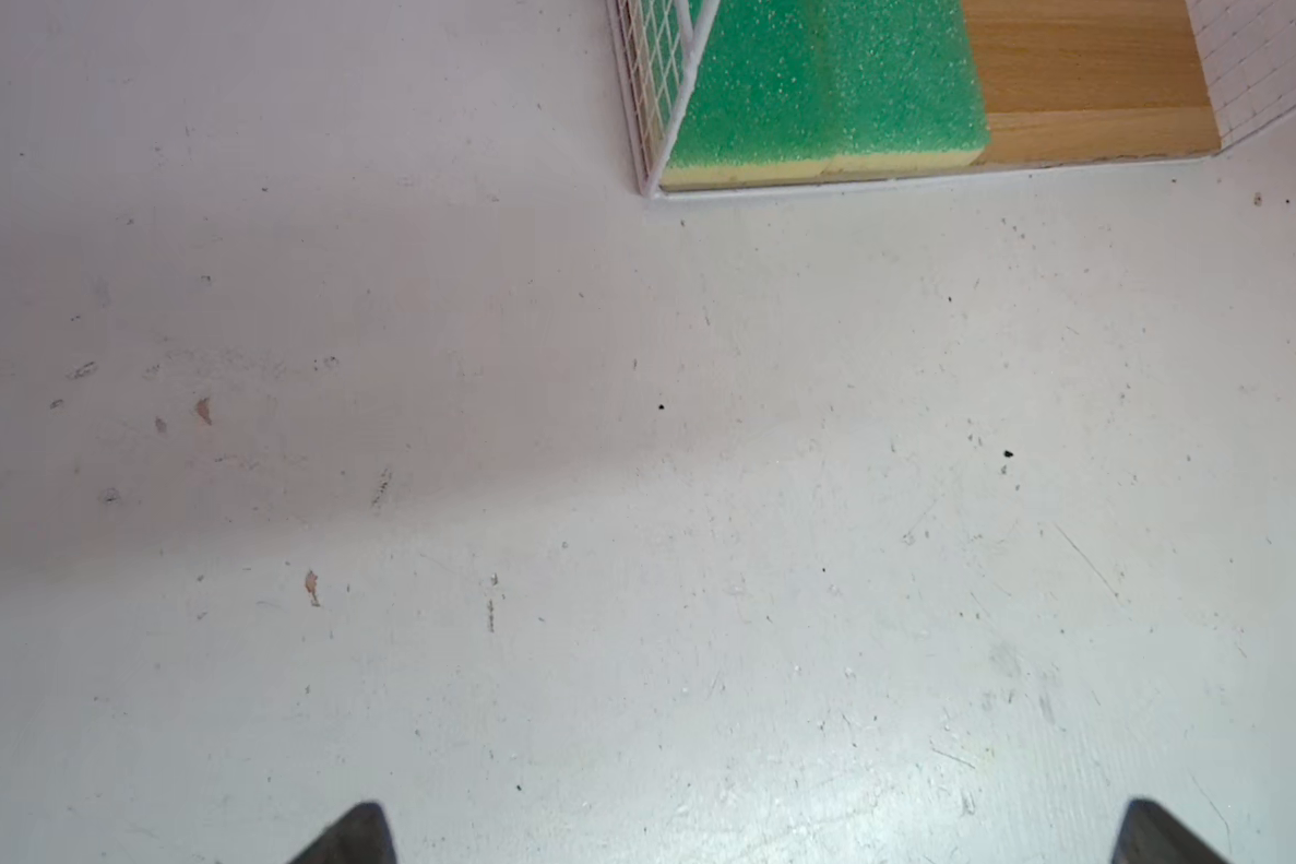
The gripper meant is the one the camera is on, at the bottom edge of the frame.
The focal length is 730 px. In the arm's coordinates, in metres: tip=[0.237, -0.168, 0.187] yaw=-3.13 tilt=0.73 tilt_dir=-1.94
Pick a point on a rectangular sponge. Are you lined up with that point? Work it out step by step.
Rectangular sponge: pixel (835, 85)
Spot straight below the gripper: (595, 684)
Offset right in the picture: about 0.080 m
Offset up in the picture: about 0.209 m
Picture right, in the arm's axes = (cos(yaw), sin(yaw)) = (cos(-3.13), sin(-3.13)) = (-1.000, -0.012)
Picture up, in the arm's axes = (-sin(yaw), cos(yaw)) = (0.012, -1.000)
Move = offset right * picture right + offset up * picture up = 0.080 * (-1.000, -0.012) + 0.209 * (0.012, -1.000) = (-0.077, -0.210) m
New position = tip + move = (0.237, -0.168) + (-0.077, -0.210) = (0.160, -0.378) m
Distance to move = sqrt((-0.077)^2 + (-0.210)^2) = 0.224 m
Lined up (within 0.02 m)? 0.224 >= 0.02, so no
